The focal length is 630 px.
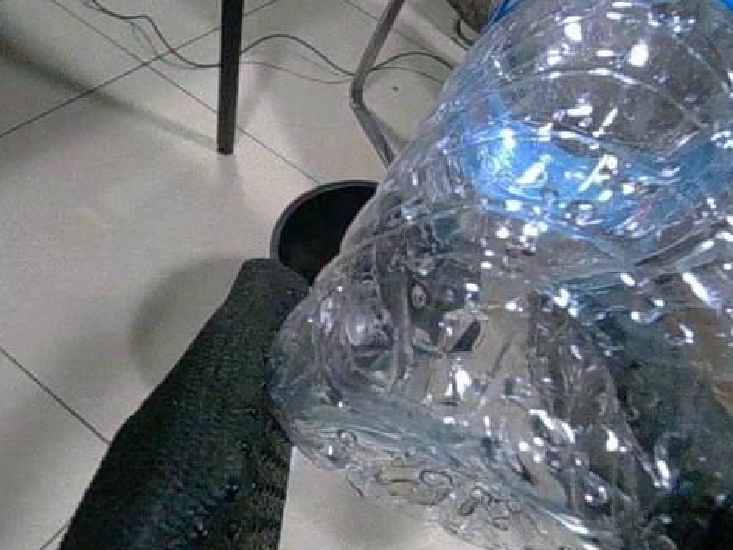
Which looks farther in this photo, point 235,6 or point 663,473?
point 235,6

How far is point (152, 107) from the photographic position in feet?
3.63

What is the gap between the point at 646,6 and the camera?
0.10 metres

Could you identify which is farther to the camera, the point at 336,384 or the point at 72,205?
the point at 72,205

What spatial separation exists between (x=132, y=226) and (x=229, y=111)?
240 millimetres

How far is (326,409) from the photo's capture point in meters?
0.07

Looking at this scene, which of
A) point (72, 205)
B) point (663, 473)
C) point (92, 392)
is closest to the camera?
point (663, 473)

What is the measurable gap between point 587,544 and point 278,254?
2.179 feet

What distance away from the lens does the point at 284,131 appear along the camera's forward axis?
1149 mm

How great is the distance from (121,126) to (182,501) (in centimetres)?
111.6

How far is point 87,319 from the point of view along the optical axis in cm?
86.0

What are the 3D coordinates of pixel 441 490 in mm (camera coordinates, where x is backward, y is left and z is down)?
(-75, -9, 25)

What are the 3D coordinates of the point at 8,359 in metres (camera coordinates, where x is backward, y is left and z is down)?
(-0.810, 0.456, 0.107)

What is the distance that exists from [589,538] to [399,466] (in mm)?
22

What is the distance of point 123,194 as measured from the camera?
3.232ft

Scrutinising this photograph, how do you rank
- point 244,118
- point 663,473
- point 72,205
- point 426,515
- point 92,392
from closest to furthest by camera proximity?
point 663,473 < point 426,515 < point 92,392 < point 72,205 < point 244,118

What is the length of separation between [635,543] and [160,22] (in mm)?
1373

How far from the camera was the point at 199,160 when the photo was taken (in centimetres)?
106.1

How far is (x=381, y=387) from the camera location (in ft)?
0.22

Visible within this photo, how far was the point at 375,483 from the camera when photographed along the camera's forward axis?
0.263 ft

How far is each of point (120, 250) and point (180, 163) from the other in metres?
0.20

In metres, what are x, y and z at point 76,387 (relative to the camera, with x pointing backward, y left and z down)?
(-0.808, 0.367, 0.142)

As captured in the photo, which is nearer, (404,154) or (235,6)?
(404,154)
